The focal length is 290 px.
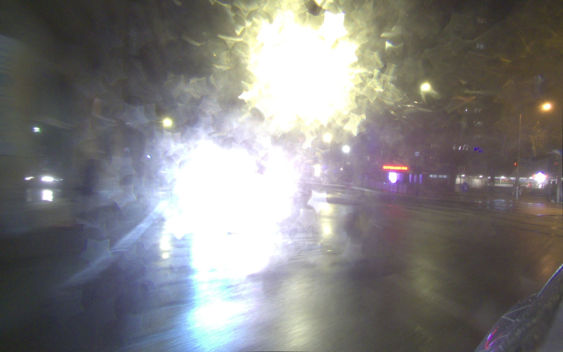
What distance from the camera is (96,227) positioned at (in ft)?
23.7

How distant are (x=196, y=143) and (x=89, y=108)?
85.1 feet

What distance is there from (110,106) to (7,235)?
24.1 feet

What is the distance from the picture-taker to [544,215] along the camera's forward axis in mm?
11769

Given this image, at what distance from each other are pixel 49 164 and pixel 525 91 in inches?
1976

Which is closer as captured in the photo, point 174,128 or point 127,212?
point 127,212

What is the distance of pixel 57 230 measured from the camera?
659cm

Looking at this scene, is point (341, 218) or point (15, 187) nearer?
point (15, 187)

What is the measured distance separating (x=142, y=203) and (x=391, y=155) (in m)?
53.6

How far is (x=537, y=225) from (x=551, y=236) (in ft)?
6.35

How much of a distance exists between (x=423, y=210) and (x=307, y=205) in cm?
507

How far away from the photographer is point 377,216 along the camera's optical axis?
10.3 m

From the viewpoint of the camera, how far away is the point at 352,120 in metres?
70.9

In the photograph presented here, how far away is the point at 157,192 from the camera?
19.4 metres

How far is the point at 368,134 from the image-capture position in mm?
64508

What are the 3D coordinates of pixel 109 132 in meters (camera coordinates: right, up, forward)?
(-6.97, 1.61, 12.07)

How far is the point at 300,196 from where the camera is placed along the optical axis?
18.3m

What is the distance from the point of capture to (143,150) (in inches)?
860

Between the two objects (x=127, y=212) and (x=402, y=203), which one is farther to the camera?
(x=402, y=203)

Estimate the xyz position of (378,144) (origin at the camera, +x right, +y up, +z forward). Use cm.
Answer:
(2088, 562, 6062)

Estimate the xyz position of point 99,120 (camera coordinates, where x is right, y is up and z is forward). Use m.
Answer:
(-6.38, 1.80, 10.41)

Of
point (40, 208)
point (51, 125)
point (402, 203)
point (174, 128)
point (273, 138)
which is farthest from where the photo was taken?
point (273, 138)

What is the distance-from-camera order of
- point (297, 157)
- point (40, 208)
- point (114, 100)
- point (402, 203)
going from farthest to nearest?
point (297, 157)
point (402, 203)
point (114, 100)
point (40, 208)
